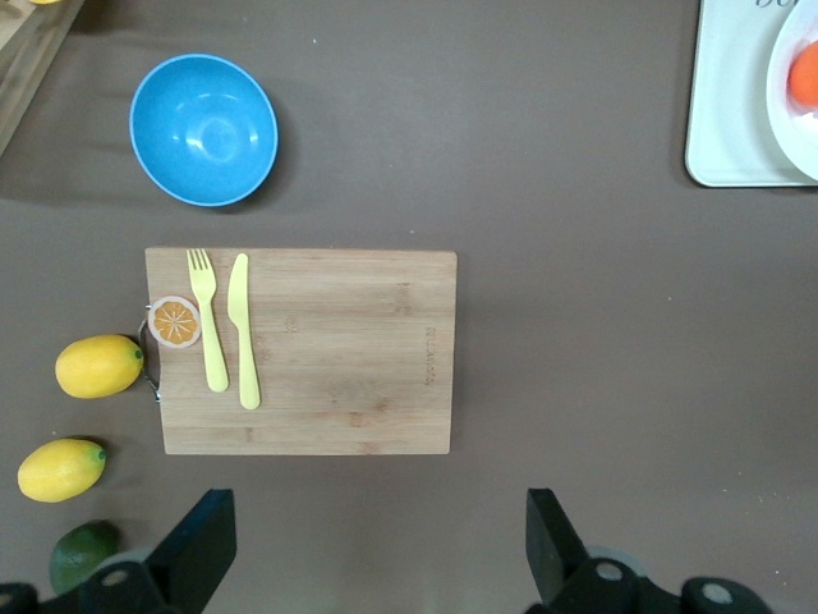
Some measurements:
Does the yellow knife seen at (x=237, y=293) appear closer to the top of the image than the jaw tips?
Yes.
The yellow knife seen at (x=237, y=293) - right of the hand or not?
No
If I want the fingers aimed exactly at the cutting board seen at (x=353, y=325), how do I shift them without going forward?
56 mm left and 14 mm up in the gripper's own frame.
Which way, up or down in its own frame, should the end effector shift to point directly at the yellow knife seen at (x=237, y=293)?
In the tool frame, the vertical direction toward the yellow knife seen at (x=237, y=293) is up.
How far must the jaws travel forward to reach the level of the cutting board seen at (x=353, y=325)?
Estimated 388 mm.
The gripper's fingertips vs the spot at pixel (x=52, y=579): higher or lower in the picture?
In the picture, the gripper's fingertips appear higher than the spot at pixel (x=52, y=579).
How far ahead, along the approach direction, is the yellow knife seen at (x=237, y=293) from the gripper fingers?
374 mm forward.
